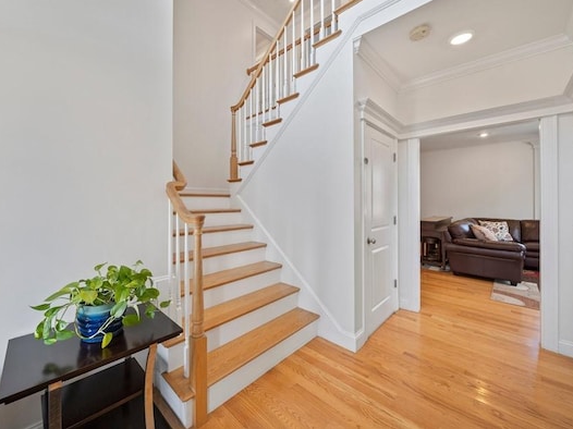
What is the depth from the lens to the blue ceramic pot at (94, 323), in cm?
107.3
